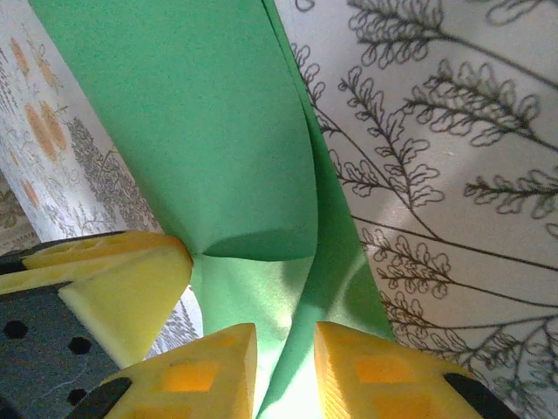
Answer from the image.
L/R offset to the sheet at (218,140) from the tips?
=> Left: 1.8 cm
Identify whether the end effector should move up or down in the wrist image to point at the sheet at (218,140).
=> Up
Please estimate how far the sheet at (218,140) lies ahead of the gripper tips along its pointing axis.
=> 2.2 cm
